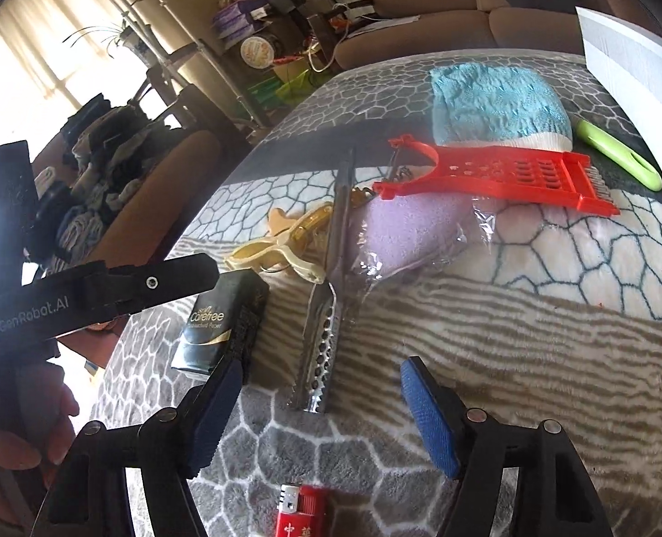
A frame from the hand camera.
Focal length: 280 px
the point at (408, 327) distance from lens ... 0.13 m
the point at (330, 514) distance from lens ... 0.09 m
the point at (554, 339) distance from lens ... 0.09 m
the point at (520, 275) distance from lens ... 0.12 m
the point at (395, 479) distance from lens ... 0.09 m
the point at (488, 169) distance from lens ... 0.14 m
